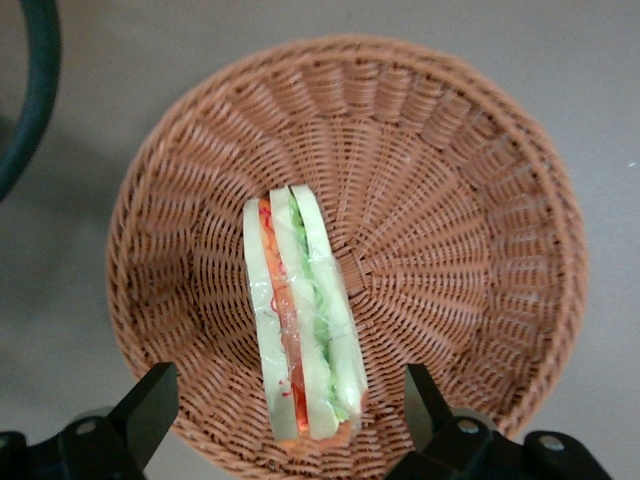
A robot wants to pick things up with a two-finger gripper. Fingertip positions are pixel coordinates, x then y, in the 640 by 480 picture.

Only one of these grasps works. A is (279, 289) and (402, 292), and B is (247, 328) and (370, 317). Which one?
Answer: B

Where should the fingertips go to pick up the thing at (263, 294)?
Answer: [[240, 322], [367, 293]]

